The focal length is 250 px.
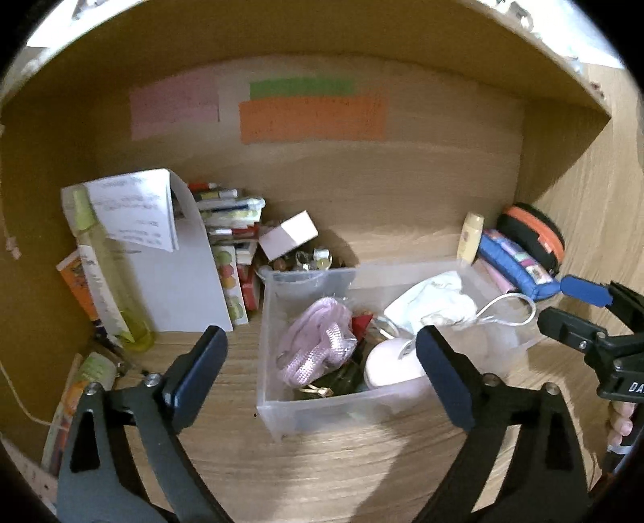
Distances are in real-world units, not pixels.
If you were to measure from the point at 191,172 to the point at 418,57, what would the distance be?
36.8cm

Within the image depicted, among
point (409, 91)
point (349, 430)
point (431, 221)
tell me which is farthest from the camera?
point (431, 221)

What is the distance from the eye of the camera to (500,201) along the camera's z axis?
0.402 meters

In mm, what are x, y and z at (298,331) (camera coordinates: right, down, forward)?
(-22, 68, 226)

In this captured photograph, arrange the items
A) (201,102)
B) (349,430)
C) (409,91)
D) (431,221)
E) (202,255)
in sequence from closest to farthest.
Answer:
(349,430) < (202,255) < (201,102) < (409,91) < (431,221)

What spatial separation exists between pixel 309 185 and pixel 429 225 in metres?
0.224

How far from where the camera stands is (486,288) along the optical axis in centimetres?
24.7

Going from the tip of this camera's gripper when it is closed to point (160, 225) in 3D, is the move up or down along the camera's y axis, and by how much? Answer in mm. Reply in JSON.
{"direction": "up", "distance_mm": 64}

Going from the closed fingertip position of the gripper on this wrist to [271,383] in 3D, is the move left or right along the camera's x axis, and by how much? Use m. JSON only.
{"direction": "left", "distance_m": 0.036}

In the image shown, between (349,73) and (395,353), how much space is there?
0.348 meters

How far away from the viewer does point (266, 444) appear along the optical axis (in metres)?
0.171

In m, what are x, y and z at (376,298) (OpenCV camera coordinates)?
(0.071, 0.049, 0.311)

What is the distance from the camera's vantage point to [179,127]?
0.272 m

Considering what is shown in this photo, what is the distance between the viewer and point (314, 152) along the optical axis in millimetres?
327

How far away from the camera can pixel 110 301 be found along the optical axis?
0.203m

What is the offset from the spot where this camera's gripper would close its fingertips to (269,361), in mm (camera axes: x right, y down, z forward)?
(-39, 43, 46)

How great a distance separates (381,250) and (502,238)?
0.769 feet

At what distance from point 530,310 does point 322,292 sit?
1.149 ft

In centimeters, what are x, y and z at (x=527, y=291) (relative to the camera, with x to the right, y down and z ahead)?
(31.0, 4.8, 27.5)

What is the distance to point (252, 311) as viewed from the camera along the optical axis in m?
0.330

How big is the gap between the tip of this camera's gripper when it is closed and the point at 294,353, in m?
0.083

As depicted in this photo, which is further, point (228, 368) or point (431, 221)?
point (431, 221)

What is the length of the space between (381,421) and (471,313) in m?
0.148

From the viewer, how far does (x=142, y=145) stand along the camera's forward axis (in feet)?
0.880

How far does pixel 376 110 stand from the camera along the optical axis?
30.4 centimetres

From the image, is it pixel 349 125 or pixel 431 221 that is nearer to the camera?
pixel 349 125

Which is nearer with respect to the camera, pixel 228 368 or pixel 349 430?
pixel 349 430
